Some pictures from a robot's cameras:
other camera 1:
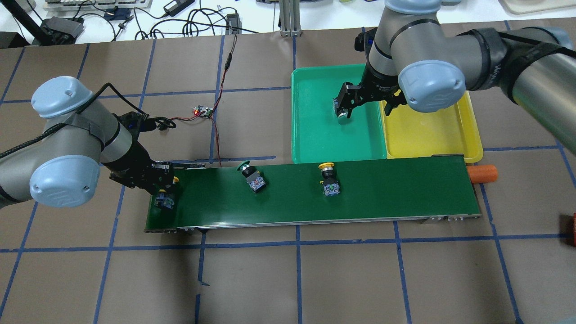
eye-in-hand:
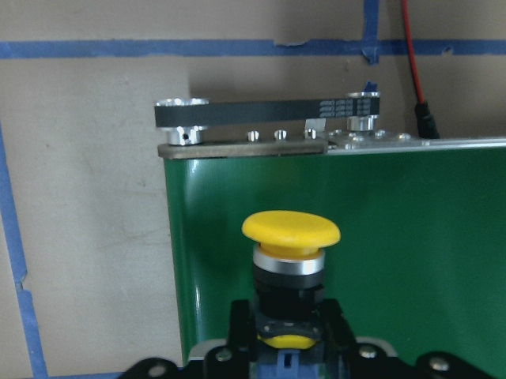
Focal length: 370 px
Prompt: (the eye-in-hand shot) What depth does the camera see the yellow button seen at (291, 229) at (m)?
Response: 0.140 m.

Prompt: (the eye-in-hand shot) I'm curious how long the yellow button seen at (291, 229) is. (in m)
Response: 0.038 m.

